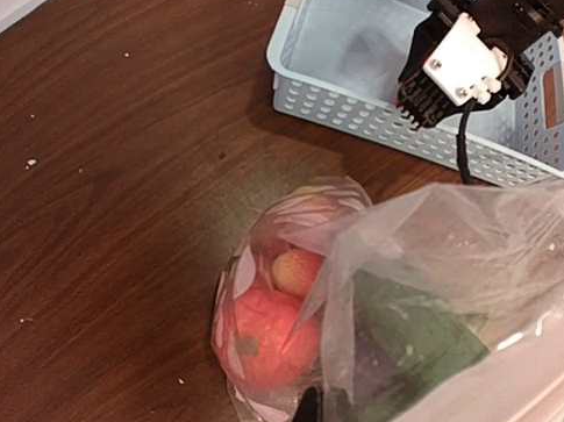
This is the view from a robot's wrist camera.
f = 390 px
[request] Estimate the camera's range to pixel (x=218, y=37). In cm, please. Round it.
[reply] Somewhere near 36 centimetres.
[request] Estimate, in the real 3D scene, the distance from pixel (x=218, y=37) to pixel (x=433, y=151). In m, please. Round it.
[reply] Roughly 0.24 metres.
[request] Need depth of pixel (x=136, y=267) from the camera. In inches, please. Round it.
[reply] 12 inches.
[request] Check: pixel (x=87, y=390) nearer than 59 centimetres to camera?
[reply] yes
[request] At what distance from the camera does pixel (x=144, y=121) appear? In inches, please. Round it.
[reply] Roughly 13 inches.
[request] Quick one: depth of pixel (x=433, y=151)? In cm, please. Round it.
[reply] Approximately 34 centimetres.
